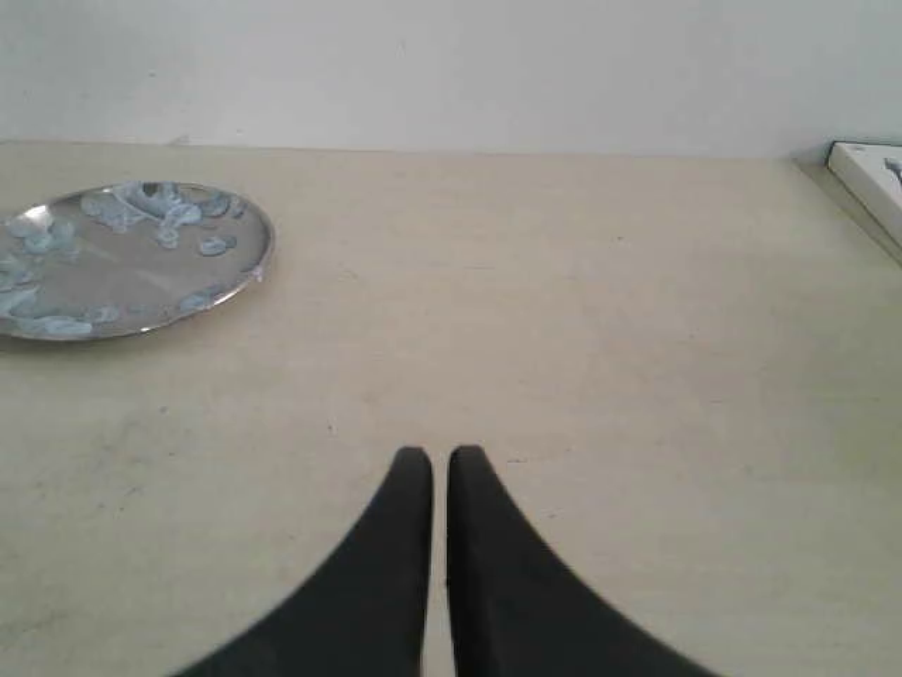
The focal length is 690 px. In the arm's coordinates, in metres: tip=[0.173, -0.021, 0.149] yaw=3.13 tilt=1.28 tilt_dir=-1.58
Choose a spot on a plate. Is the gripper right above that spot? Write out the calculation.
Plate: pixel (119, 263)
Spot straight below the gripper: below the image
Offset right in the image: about -0.220 m
Offset up in the image: about 0.326 m
Image right, in the arm's axes = (cos(yaw), sin(yaw)) = (cos(3.13), sin(3.13)) = (-1.000, 0.012)
Image up, in the arm's axes = (-sin(yaw), cos(yaw)) = (-0.012, -1.000)
Move = offset right * image right + offset up * image up = -0.220 * (-1.000, 0.012) + 0.326 * (-0.012, -1.000) = (0.216, -0.329) m
New position = tip + move = (0.173, -0.021) + (0.216, -0.329) = (0.389, -0.350) m
Distance to move = sqrt(0.216^2 + (-0.329)^2) = 0.394 m
Lined up (within 0.02 m)? 0.394 >= 0.02, so no
